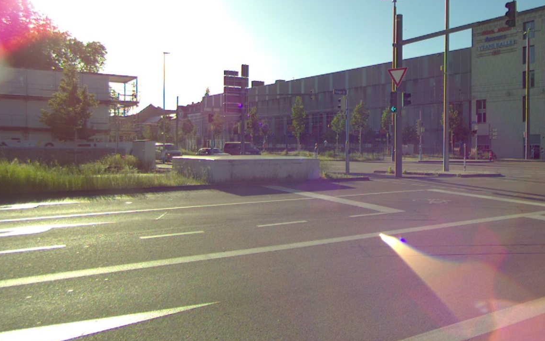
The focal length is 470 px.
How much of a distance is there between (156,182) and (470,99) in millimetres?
72449

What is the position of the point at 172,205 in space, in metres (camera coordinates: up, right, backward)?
(-0.66, -2.01, -9.55)

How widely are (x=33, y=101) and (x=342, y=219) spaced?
44144 millimetres

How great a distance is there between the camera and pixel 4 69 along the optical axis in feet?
142

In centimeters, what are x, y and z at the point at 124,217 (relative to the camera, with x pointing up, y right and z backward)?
(-74, -248, -801)

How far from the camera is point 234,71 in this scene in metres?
35.0

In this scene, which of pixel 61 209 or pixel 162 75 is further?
pixel 162 75

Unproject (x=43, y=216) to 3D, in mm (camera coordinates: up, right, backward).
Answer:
(-733, -3818, -8006)

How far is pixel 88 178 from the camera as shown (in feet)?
39.9

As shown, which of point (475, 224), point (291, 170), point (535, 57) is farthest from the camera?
point (535, 57)

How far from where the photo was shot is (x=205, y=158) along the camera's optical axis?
1428cm

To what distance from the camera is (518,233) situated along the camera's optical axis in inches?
285

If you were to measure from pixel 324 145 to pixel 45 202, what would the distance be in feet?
146

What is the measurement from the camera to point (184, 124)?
258 feet

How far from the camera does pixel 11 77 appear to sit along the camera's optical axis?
4362 centimetres

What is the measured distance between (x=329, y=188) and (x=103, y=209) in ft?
19.8

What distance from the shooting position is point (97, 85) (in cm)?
4756

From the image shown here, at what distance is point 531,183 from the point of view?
15329 millimetres

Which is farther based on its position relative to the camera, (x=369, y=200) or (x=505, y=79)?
(x=505, y=79)

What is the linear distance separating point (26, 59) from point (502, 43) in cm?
6543

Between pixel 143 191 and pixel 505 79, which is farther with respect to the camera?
pixel 505 79

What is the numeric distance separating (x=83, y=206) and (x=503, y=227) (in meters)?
7.60

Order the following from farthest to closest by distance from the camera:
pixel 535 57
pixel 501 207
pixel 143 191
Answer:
pixel 535 57 → pixel 143 191 → pixel 501 207
